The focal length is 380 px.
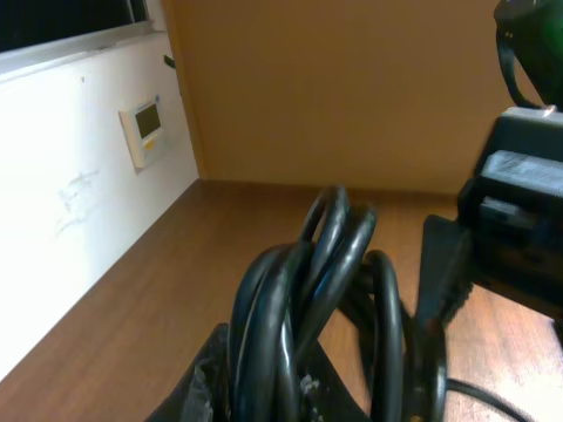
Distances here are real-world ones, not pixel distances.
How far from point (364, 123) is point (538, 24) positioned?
690mm

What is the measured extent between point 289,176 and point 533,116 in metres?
0.84

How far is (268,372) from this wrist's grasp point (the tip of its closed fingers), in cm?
2.7

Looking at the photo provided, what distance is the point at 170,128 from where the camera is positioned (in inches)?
34.64

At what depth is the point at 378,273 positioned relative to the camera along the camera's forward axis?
0.11m

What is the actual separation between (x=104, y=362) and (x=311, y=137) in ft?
2.05

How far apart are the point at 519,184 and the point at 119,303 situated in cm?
64.6

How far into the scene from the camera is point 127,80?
73.7cm

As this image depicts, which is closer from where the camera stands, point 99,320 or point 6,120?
point 6,120

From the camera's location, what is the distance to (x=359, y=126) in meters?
0.86

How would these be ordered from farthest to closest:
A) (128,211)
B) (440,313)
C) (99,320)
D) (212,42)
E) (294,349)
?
(212,42) → (128,211) → (99,320) → (440,313) → (294,349)

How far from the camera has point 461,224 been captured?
0.20 m

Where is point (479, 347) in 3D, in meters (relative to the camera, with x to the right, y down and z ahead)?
(0.269, 0.187, 0.524)

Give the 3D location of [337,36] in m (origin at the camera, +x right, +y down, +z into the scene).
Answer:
(0.113, -0.355, 0.777)

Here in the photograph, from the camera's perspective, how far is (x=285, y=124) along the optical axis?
0.90 metres

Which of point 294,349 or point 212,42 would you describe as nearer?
point 294,349

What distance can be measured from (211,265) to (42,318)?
11.23 inches

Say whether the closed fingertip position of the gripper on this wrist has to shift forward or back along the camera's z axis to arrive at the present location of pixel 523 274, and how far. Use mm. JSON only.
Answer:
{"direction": "forward", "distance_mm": 97}

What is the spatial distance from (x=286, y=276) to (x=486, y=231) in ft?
0.46

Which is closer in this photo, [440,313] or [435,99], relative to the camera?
[440,313]

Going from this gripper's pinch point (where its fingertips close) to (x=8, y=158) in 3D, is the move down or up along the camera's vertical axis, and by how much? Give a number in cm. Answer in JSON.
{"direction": "up", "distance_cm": 10.6}

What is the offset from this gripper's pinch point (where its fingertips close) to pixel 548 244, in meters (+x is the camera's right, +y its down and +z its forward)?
(0.118, -0.020, 0.070)

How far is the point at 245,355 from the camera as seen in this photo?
0.07 metres

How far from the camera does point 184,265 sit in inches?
28.39

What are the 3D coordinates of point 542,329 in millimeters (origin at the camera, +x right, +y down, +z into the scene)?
(367, 168, 542)

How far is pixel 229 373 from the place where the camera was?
72mm

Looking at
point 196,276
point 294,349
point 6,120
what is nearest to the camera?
point 294,349
